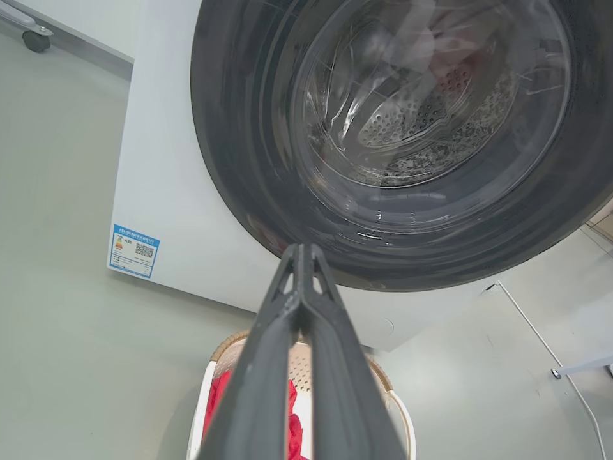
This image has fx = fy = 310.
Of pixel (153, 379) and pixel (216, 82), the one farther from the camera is pixel (153, 379).
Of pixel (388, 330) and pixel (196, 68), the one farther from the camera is pixel (388, 330).
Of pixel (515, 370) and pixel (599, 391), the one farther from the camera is pixel (599, 391).
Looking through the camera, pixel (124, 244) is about 509 millimetres away.
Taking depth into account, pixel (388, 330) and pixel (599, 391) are 1237 millimetres apart.
